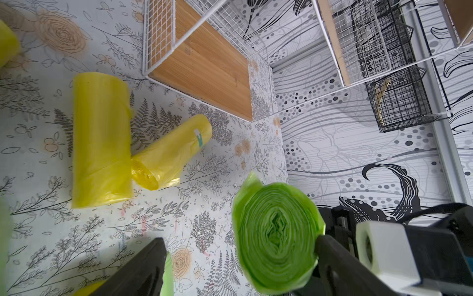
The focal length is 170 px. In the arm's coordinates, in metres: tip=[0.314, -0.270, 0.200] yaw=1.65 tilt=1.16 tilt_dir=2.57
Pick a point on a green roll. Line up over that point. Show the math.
Green roll: pixel (276, 218)
Spot straight below the gripper: (239, 243)
Gap right in the picture ≈ 0.011 m
Gap up in the picture ≈ 0.012 m
Picture right, in the arm's axes = (cos(yaw), sin(yaw)) = (cos(1.65), sin(1.65)) = (-0.079, 0.997)
Picture up, in the arm's axes = (-sin(yaw), cos(yaw)) = (-0.997, -0.079)
Move = gap right × picture right + gap up × picture up = 0.011 × (-0.079, 0.997) + 0.012 × (-0.997, -0.079) = (-0.013, 0.010) m
New position = tip + move = (0.314, -0.270) + (-0.013, 0.010) = (0.301, -0.260) m
Distance to move = √((-0.013)² + 0.010²) = 0.016 m
Lined up before moving (within 0.02 m)? 0.016 < 0.02, so yes
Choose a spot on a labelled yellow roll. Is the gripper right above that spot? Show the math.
Labelled yellow roll: pixel (158, 163)
Spot straight below the gripper: (239, 243)
Gap right in the picture ≈ 0.018 m (as if seen from straight overhead; perspective puts the point's pixel left of the landing spot)
Gap up in the picture ≈ 0.070 m
Picture right, in the arm's axes = (cos(yaw), sin(yaw)) = (cos(1.65), sin(1.65)) = (-0.079, 0.997)
Picture up, in the arm's axes = (-sin(yaw), cos(yaw)) = (-0.997, -0.079)
Move = gap right × picture right + gap up × picture up = 0.018 × (-0.079, 0.997) + 0.070 × (-0.997, -0.079) = (-0.071, 0.012) m
New position = tip + move = (0.314, -0.270) + (-0.071, 0.012) = (0.243, -0.258) m
Distance to move = √((-0.071)² + 0.012²) = 0.072 m
Lined up (within 0.02 m)? 0.072 ≥ 0.02, so no
